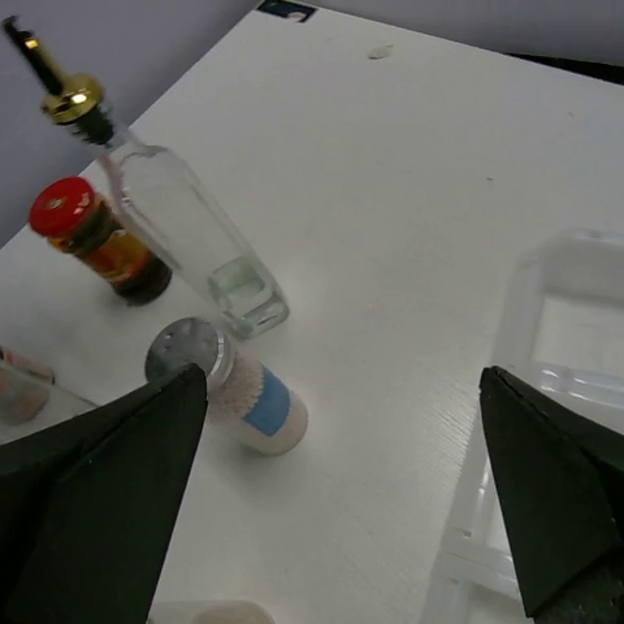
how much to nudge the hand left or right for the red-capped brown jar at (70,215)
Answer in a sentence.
The left-right offset of the red-capped brown jar at (70,215) with respect to the end effector is 25.4 cm to the left.

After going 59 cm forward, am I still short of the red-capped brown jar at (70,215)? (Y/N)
N

